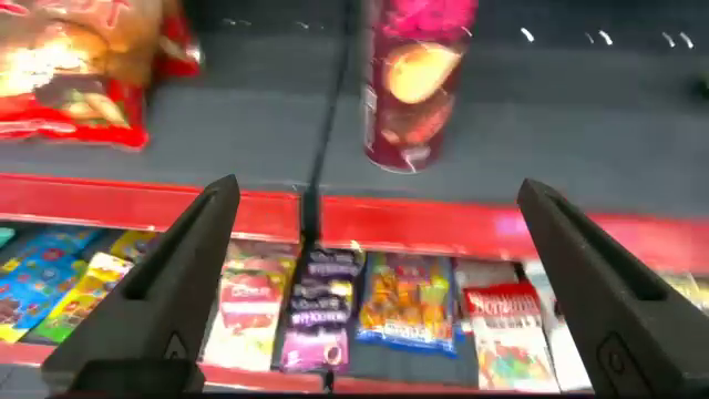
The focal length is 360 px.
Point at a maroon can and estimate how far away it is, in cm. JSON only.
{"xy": [417, 32], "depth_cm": 21.3}
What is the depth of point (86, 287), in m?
0.666
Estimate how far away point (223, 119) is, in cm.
34.3
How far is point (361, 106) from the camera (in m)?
0.356
